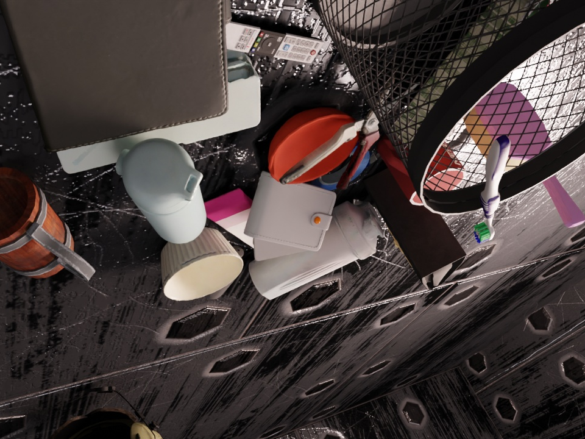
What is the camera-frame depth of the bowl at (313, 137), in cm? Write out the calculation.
Opposite edges: (269, 145), (355, 145)
Actual size parallel to the image plane ≈ 10.5 cm
Size in pixels = 355 - 269 = 86 px
Focal length ≈ 560 px
Distance from the camera = focal length · actual size / size in pixels = 560 · 10.5 / 86 = 68.4 cm
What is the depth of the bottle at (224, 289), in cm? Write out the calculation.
Opposite edges: (242, 249), (214, 300)
Actual size parallel to the image plane ≈ 9.0 cm
Size in pixels = √((242 - 214)² + (300 - 249)²) = 58 px
Distance from the camera = focal length · actual size / size in pixels = 560 · 9.0 / 58 = 86.9 cm
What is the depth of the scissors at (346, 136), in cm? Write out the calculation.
Opposite edges: (277, 179), (396, 153)
Actual size parallel to the image plane ≈ 14.7 cm
Size in pixels = √((396 - 277)² + (179 - 153)²) = 122 px
Distance from the camera = focal length · actual size / size in pixels = 560 · 14.7 / 122 = 67.5 cm
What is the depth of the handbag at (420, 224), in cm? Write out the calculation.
Opposite edges: (382, 170), (448, 274)
Actual size parallel to the image plane ≈ 20.1 cm
Size in pixels = √((448 - 382)² + (274 - 170)²) = 123 px
Distance from the camera = focal length · actual size / size in pixels = 560 · 20.1 / 123 = 91.5 cm
